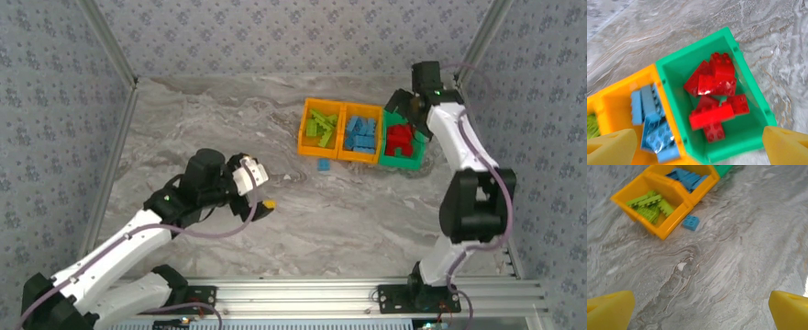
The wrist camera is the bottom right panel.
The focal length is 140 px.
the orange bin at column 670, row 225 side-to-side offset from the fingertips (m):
0.072 left
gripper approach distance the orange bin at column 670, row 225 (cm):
24.4
